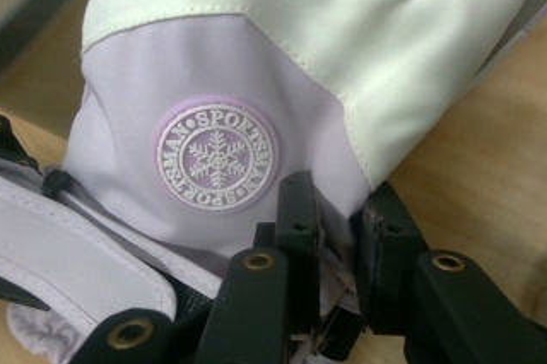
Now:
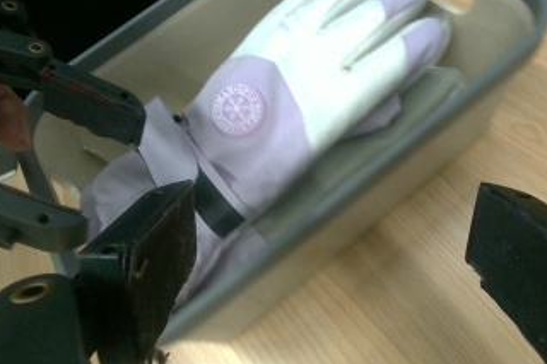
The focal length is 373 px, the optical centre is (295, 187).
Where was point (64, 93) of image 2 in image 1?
moved
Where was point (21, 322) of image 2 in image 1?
on the gripper
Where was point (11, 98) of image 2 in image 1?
moved
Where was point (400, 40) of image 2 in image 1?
out of view
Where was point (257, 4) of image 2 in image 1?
out of view
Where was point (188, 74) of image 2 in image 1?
out of view
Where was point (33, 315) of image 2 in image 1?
on the gripper
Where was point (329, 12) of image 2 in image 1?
out of view
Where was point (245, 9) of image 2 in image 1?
out of view
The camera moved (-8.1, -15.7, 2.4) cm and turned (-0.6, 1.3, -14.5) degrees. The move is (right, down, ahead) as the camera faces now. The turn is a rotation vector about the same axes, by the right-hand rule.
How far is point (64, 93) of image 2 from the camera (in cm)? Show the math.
Same point in image 1: it moved, so can't triangulate
Depth by eye: about 14.5 cm
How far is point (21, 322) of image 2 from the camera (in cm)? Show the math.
Same point in image 1: it moves with the camera, so can't triangulate
Depth by eye: about 5.5 cm
